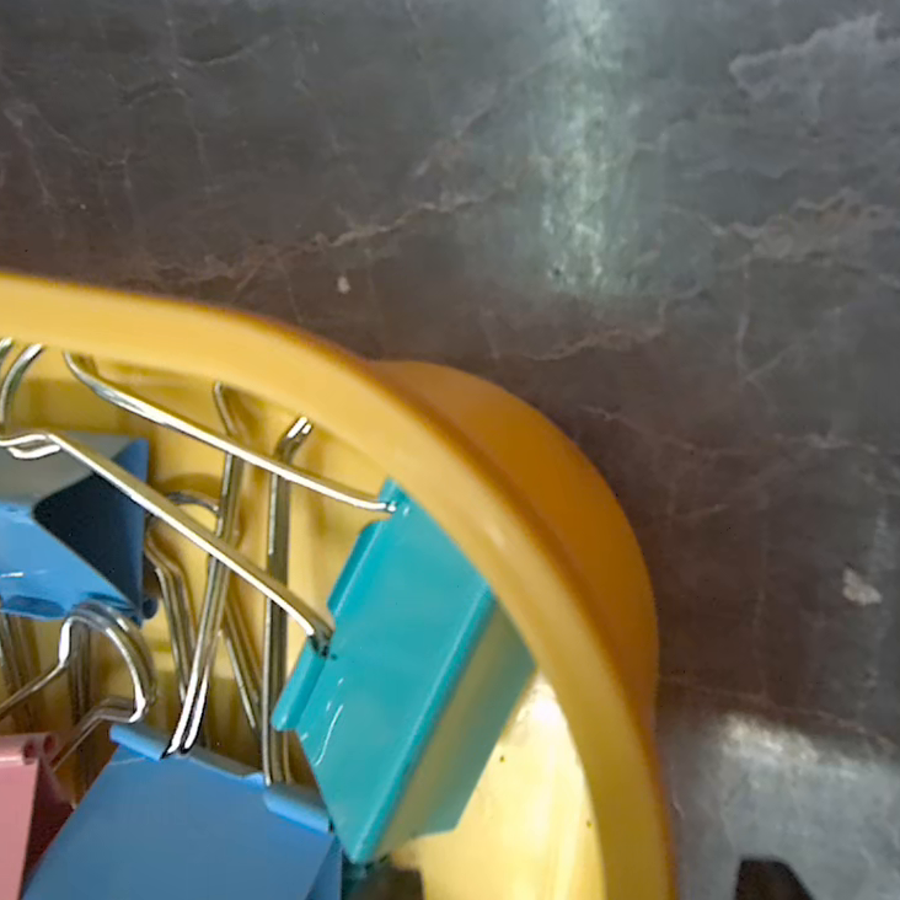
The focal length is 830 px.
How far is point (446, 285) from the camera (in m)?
0.137
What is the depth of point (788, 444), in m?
0.126
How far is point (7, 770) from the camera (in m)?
0.144
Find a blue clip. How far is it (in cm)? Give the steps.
Position in the image: (397, 708)
Edges: (328, 649), (498, 736)
Apparent size = sqrt((498 - 328)^2 + (736 - 649)^2) = 191 px
Actual size ≈ 2.9 cm
Depth = focal length * actual size / apparent size = 830 * 2.9 / 191 = 12.6 cm
